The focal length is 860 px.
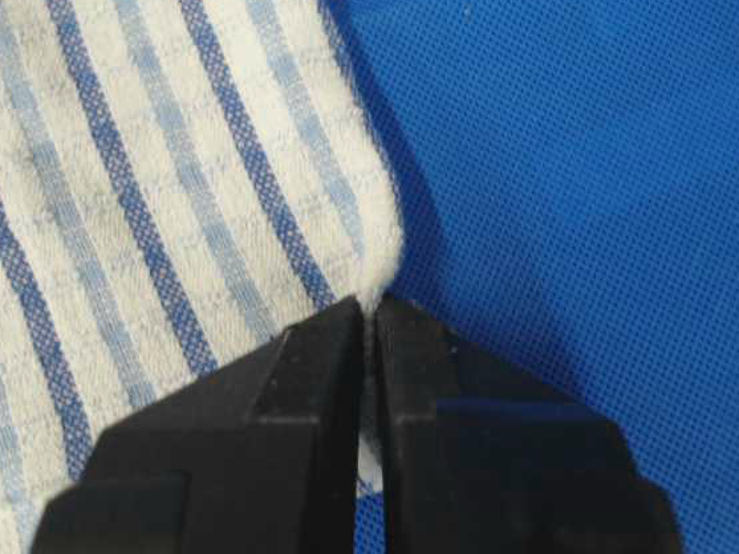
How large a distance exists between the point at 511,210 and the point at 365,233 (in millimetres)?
29

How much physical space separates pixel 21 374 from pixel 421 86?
0.10m

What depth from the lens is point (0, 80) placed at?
0.18 meters

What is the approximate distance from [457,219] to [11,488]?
0.331ft

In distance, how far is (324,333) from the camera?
129 millimetres

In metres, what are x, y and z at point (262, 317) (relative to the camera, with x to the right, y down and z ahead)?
(-0.021, 0.008, 0.170)

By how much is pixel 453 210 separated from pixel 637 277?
0.04 meters

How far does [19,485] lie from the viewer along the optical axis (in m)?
0.17

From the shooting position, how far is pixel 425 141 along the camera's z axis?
17.1cm

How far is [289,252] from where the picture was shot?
17.1 cm

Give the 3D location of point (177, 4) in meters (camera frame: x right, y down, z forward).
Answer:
(-0.040, -0.056, 0.178)

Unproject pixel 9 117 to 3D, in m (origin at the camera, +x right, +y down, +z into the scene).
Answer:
(-0.073, -0.032, 0.175)

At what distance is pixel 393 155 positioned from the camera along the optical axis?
171mm

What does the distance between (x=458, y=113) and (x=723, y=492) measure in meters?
0.09

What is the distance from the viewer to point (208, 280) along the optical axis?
171 millimetres

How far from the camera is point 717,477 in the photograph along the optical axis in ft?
0.52

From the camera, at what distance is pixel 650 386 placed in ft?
0.53

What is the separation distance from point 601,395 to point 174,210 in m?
0.09
